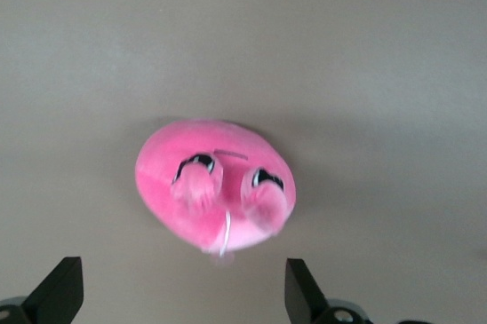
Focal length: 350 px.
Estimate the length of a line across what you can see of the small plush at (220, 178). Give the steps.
Actual span ≈ 14.4 cm
Opposite edges: (169, 229), (261, 138)
Apparent span = √((261 − 169)² + (229 − 138)²) = 129 px
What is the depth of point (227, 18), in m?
0.445
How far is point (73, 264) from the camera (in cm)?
14.4
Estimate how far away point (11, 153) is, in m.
0.481
